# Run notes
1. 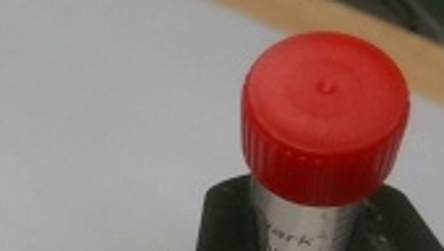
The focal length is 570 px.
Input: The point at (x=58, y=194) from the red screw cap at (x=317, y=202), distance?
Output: 261 millimetres
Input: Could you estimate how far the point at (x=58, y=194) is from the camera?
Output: That's 311 millimetres.
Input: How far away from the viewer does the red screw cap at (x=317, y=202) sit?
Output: It's about 72 millimetres away.
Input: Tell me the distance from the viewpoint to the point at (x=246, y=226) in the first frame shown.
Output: It's roughly 84 millimetres from the lens.
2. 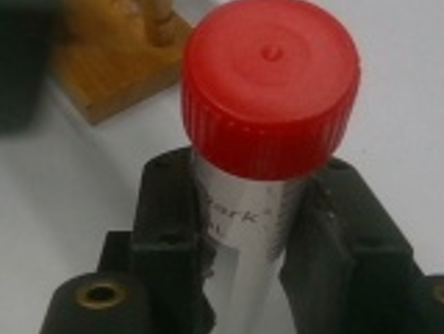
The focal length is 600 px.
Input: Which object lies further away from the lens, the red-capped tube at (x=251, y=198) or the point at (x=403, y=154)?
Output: My answer is the point at (x=403, y=154).
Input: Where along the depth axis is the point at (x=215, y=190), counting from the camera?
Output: That's 78 millimetres.
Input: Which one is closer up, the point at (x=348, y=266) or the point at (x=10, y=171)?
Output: Looks like the point at (x=348, y=266).
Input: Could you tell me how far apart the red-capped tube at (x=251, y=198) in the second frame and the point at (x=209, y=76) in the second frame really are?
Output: My estimate is 20 millimetres.
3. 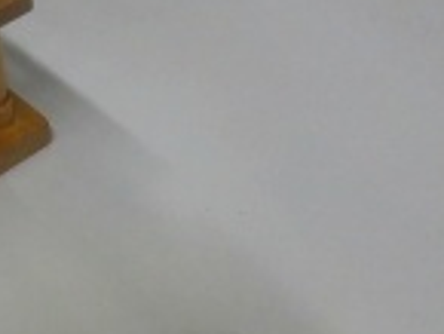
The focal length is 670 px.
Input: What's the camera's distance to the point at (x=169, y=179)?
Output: That's 311 millimetres.
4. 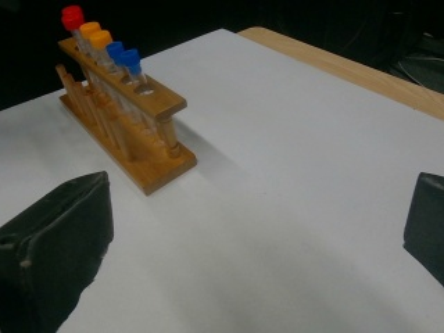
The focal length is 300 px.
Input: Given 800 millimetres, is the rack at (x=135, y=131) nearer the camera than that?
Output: yes
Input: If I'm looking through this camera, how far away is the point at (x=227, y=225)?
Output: Somewhere near 281 millimetres.
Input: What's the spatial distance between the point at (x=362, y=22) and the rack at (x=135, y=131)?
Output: roughly 1388 millimetres
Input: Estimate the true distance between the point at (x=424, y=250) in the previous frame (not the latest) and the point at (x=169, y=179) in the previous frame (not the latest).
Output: Best guess: 111 millimetres.
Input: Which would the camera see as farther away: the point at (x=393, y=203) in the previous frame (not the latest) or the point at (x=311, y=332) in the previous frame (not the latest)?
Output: It's the point at (x=393, y=203) in the previous frame (not the latest).
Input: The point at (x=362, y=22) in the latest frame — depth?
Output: Somewhere near 1360 millimetres.
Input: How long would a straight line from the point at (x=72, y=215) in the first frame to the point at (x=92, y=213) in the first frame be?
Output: Roughly 11 millimetres in a straight line.
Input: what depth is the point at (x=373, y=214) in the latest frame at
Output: Roughly 278 millimetres from the viewpoint.
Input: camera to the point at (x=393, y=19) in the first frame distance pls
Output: Around 1618 millimetres.
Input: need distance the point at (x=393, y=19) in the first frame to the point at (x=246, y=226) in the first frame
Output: approx 1635 millimetres
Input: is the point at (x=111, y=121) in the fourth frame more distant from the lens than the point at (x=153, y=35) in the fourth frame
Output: no
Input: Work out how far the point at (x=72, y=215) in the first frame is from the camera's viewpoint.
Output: 300 millimetres, roughly.
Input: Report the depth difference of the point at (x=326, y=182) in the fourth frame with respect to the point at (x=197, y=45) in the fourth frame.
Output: Depth difference is -257 millimetres.
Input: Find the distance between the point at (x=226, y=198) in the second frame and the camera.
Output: The depth is 78 millimetres.
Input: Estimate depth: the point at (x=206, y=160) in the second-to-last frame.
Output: Estimated at 320 millimetres.
